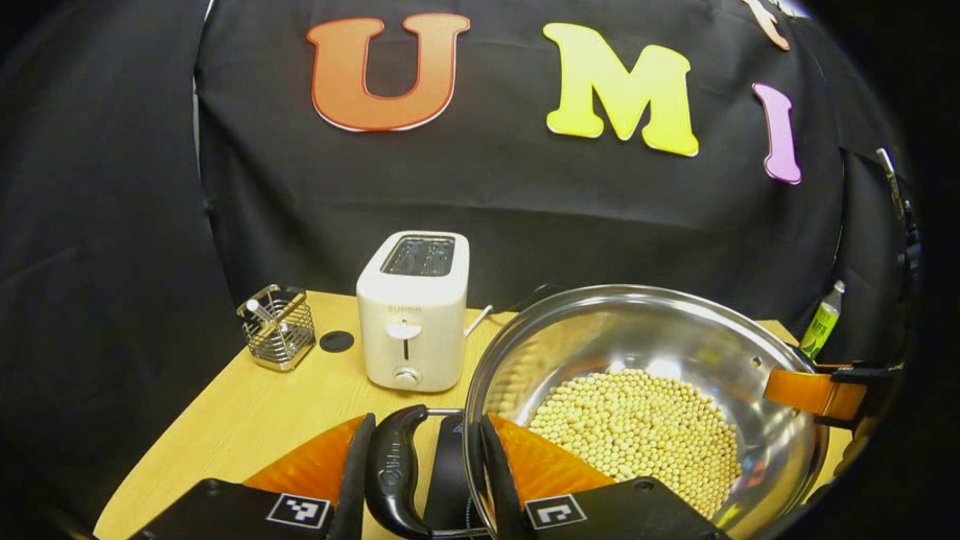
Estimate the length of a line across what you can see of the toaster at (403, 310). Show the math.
Real size ≈ 10.8 cm
Opposite edges: (358, 307), (464, 314)
Size in the image = √((464 − 358)² + (314 − 307)²) = 106 px
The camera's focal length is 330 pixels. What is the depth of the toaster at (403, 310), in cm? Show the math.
Depth = focal length × real size / size in the image = 330 × 10.8 / 106 = 33.6 cm
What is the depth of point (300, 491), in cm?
7.5
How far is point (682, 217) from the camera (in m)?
0.545
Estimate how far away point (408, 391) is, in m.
0.378
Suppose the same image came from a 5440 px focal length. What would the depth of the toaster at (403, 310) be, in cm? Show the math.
Depth = focal length × real size / size in the image = 5440 × 10.8 / 106 = 554.3 cm
